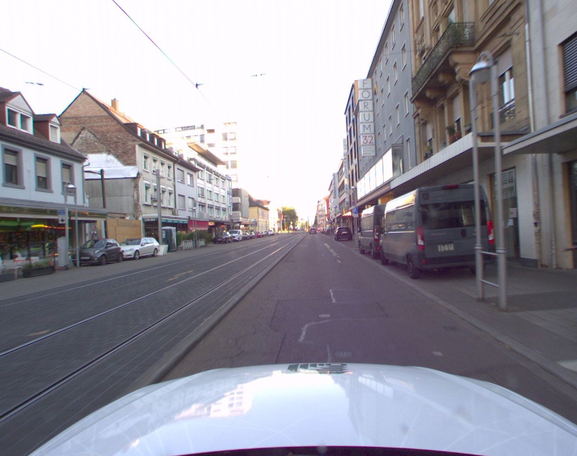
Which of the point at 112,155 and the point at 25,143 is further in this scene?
the point at 112,155

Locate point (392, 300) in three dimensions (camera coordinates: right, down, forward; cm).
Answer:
(217, 148, 737)

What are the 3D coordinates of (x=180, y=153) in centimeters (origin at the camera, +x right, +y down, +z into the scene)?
(-1427, -981, 4949)

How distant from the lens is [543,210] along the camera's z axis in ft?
32.6

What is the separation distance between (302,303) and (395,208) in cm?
571

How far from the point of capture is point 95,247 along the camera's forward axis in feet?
70.9

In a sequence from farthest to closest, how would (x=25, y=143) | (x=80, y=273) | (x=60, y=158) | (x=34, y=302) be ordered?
1. (x=60, y=158)
2. (x=25, y=143)
3. (x=80, y=273)
4. (x=34, y=302)

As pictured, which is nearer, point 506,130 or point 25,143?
point 506,130

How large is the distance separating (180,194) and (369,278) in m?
39.6

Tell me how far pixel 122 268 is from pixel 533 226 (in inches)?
670

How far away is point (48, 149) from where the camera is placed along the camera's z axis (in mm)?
23568

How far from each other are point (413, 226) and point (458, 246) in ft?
4.08

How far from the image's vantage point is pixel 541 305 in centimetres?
593

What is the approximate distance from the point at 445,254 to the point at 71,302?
900cm

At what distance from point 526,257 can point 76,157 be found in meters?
27.6

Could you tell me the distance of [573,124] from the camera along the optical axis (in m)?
6.67

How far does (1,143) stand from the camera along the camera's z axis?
2049 centimetres

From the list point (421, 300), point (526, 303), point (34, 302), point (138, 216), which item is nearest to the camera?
point (526, 303)

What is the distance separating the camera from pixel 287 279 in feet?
36.4

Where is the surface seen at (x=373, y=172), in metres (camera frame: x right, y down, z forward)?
(7.90, -5.00, 32.81)

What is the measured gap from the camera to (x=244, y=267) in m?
14.4

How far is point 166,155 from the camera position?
41.7 metres

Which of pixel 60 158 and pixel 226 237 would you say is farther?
pixel 226 237
